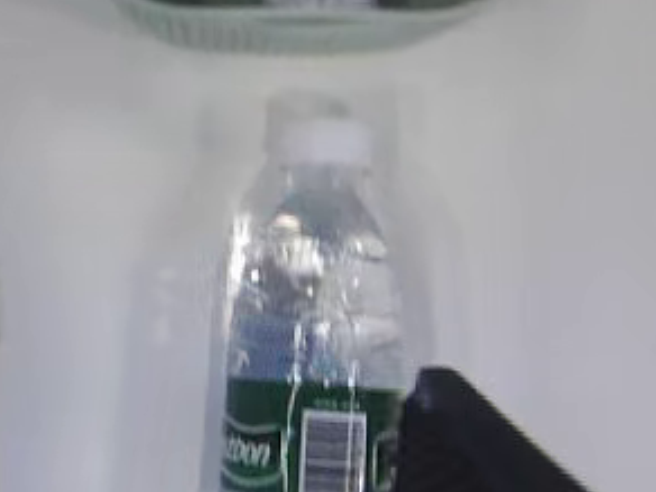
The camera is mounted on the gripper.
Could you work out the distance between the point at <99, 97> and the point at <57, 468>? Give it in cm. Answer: 14.0 cm
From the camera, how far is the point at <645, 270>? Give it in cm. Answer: 43.8 cm
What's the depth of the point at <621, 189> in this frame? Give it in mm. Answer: 441 mm
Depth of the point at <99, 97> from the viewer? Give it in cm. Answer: 41.8 cm
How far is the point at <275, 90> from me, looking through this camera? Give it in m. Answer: 0.428 m
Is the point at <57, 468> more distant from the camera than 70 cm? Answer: No
